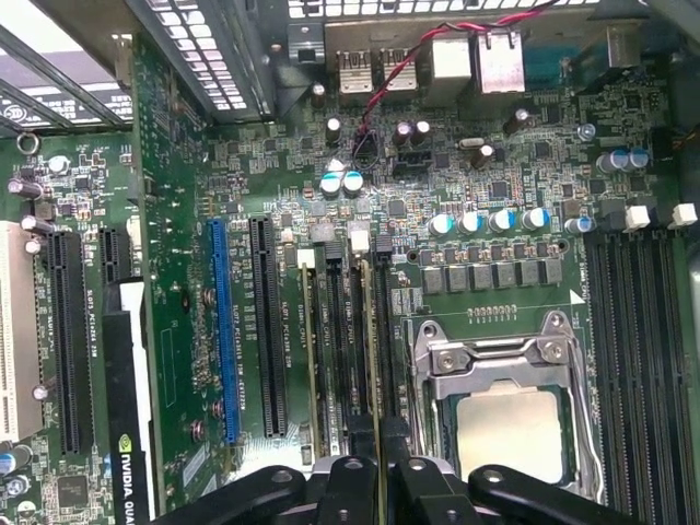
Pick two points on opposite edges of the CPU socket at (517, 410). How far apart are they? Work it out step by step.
True size ≈ 7.6 cm
Opposite edges: (414, 419), (589, 405)
Size in pixels = √((589 - 414)² + (419 - 405)²) = 176 px
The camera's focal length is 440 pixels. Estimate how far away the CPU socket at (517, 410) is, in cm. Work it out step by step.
Depth = focal length · true size / size in pixels = 440 · 7.6 / 176 = 19.0 cm
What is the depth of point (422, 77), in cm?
17.3
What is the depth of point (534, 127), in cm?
19.1
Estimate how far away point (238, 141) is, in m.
0.186
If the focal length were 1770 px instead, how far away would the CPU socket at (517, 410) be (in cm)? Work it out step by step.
Depth = focal length · true size / size in pixels = 1770 · 7.6 / 176 = 76.4 cm
